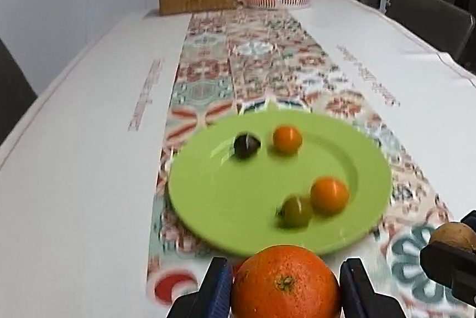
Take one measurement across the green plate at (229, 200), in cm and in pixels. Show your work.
Physical size ≈ 21.4 cm
Opposite edges: (168, 184), (390, 179)
Size in pixels = √((390 − 168)² + (184 − 179)²) = 222 px
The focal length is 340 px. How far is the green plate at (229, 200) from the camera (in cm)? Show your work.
Depth = focal length × physical size / size in pixels = 340 × 21.4 / 222 = 32.8 cm
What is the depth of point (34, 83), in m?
1.096
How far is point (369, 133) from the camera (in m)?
0.421
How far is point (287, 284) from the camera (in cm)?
10.5
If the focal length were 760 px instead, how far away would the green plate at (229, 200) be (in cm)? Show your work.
Depth = focal length × physical size / size in pixels = 760 × 21.4 / 222 = 73.3 cm
